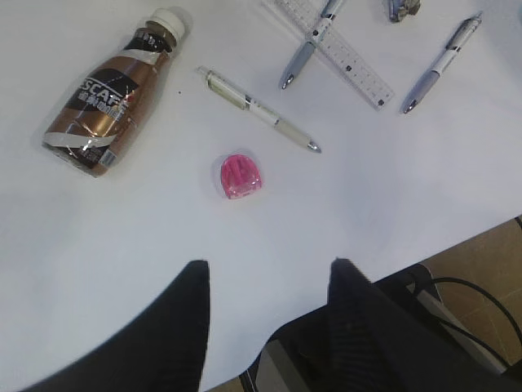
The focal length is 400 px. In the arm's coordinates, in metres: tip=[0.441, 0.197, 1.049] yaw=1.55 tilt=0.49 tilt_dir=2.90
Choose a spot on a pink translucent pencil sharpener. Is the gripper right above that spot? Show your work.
Pink translucent pencil sharpener: at (241, 181)
Spot straight below the gripper: (232, 246)
Gap right in the picture ≈ 0.008 m
Gap up in the picture ≈ 0.062 m
Picture right, in the arm's axes = (cos(yaw), sin(yaw)) = (cos(1.55), sin(1.55)) = (0.021, 1.000)
Picture up, in the arm's axes = (-sin(yaw), cos(yaw)) = (-1.000, 0.021)
Move = gap right * picture right + gap up * picture up = 0.008 * (0.021, 1.000) + 0.062 * (-1.000, 0.021) = (-0.062, 0.009) m
Target = tip + move = (0.441, 0.197) + (-0.062, 0.009) = (0.379, 0.206) m
Length of the move = sqrt((-0.062)^2 + 0.009^2) = 0.063 m
Lined up (within 0.02 m)? 0.063 >= 0.02, so no
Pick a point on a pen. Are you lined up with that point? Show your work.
Pen: at (223, 87)
Spot straight below the gripper: (232, 246)
Gap right in the picture ≈ -0.011 m
Gap up in the picture ≈ 0.157 m
Picture right, in the arm's axes = (cos(yaw), sin(yaw)) = (cos(1.55), sin(1.55)) = (0.021, 1.000)
Picture up, in the arm's axes = (-sin(yaw), cos(yaw)) = (-1.000, 0.021)
Move = gap right * picture right + gap up * picture up = -0.011 * (0.021, 1.000) + 0.157 * (-1.000, 0.021) = (-0.157, -0.008) m
Target = tip + move = (0.441, 0.197) + (-0.157, -0.008) = (0.284, 0.189) m
Length of the move = sqrt((-0.157)^2 + (-0.008)^2) = 0.157 m
Lined up (within 0.02 m)? 0.157 >= 0.02, so no
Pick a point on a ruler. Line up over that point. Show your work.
Ruler: at (303, 15)
Spot straight below the gripper: (232, 246)
Gap right in the picture ≈ 0.072 m
Gap up in the picture ≈ 0.240 m
Picture right, in the arm's axes = (cos(yaw), sin(yaw)) = (cos(1.55), sin(1.55)) = (0.021, 1.000)
Picture up, in the arm's axes = (-sin(yaw), cos(yaw)) = (-1.000, 0.021)
Move = gap right * picture right + gap up * picture up = 0.072 * (0.021, 1.000) + 0.240 * (-1.000, 0.021) = (-0.238, 0.077) m
Target = tip + move = (0.441, 0.197) + (-0.238, 0.077) = (0.203, 0.274) m
Length of the move = sqrt((-0.238)^2 + 0.077^2) = 0.250 m
Lined up to begin with (within 0.02 m)? 0.250 >= 0.02, so no
